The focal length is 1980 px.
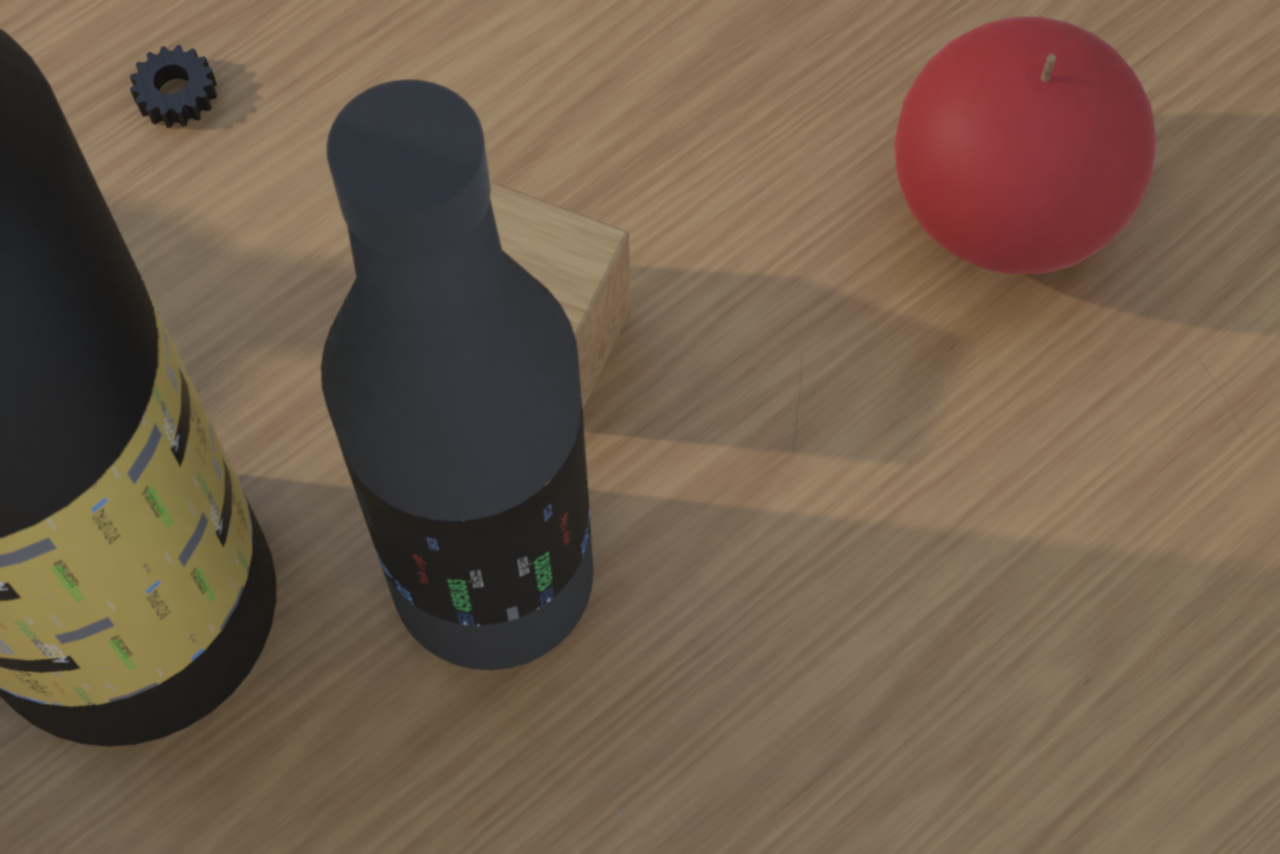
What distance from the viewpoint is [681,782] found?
0.560 meters

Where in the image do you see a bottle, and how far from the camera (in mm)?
[454, 389], 428 mm

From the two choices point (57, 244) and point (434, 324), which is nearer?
point (57, 244)

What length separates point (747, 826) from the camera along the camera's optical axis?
0.555 meters

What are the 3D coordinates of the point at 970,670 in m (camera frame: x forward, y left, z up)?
(0.573, -0.095, -0.070)

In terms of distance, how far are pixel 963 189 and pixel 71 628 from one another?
278 millimetres

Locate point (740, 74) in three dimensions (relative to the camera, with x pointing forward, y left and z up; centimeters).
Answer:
(66.0, -3.3, 11.7)

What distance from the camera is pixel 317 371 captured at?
0.614 meters

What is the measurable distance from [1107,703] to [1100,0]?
0.811ft

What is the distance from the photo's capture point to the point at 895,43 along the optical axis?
665 mm

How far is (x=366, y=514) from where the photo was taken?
1.644ft

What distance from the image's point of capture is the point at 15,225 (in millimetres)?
360

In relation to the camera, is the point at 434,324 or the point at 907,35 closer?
the point at 434,324

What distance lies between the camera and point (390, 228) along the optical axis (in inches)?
14.80

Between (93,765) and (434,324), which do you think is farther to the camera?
(93,765)

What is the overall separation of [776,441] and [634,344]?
5.5 centimetres

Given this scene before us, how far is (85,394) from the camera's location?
0.406 m

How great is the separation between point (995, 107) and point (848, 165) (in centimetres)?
8.2
